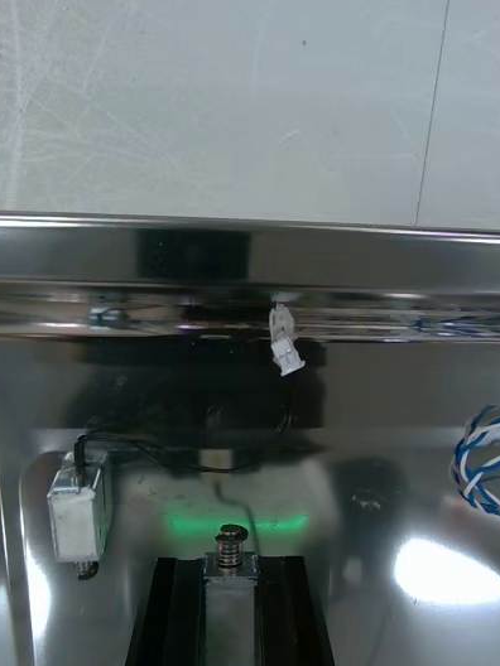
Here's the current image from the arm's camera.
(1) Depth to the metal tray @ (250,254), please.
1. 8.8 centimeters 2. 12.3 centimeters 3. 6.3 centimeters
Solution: 1. 8.8 centimeters
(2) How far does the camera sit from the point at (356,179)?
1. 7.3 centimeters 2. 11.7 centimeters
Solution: 2. 11.7 centimeters
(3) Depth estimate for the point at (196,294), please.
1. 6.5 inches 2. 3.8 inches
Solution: 2. 3.8 inches
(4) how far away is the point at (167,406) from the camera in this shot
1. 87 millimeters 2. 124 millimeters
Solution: 2. 124 millimeters
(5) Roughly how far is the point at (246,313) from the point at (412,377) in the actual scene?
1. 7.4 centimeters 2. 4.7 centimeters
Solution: 2. 4.7 centimeters
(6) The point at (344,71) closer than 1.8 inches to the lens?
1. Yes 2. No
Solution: 2. No
